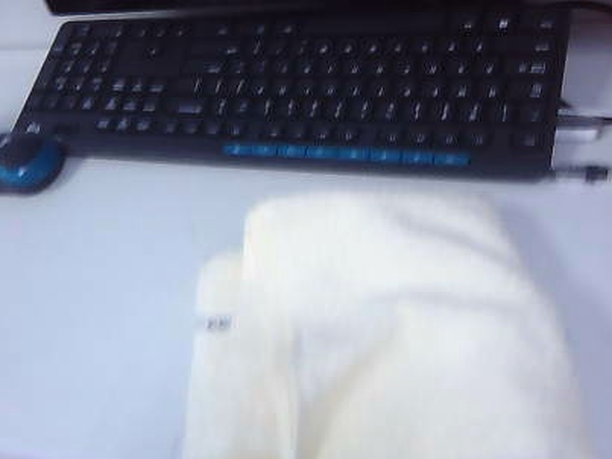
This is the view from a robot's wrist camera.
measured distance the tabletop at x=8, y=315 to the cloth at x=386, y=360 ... 0.278 meters
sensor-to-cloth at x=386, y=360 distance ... 0.329 meters
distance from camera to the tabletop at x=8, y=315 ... 0.464 meters
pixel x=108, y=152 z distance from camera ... 0.561 meters
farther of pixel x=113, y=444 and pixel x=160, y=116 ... pixel x=160, y=116
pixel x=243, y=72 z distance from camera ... 0.555 meters
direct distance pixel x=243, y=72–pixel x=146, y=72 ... 0.091 meters
